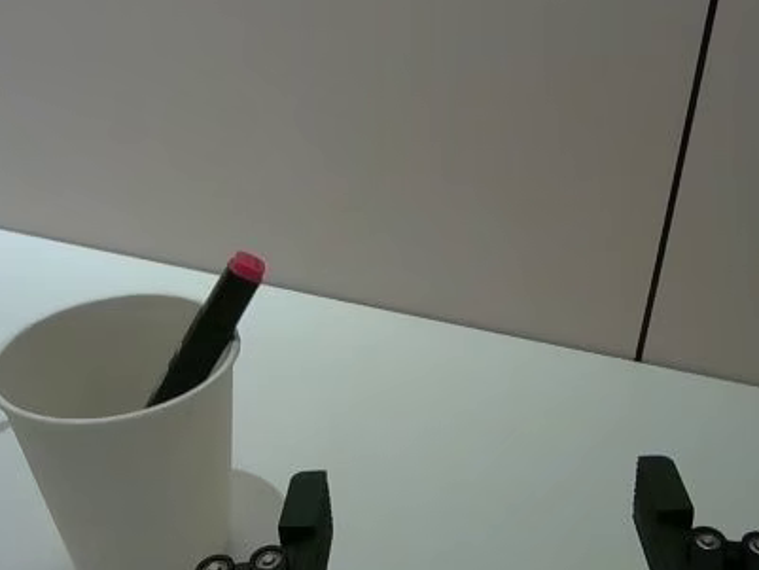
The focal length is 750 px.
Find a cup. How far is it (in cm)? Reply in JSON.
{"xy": [131, 476], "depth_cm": 26.6}
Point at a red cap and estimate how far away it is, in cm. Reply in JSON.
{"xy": [245, 266], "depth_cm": 28.3}
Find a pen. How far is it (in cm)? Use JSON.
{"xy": [214, 324], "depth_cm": 28.8}
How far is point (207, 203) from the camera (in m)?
0.534
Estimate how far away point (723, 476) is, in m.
0.414
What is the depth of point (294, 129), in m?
0.491
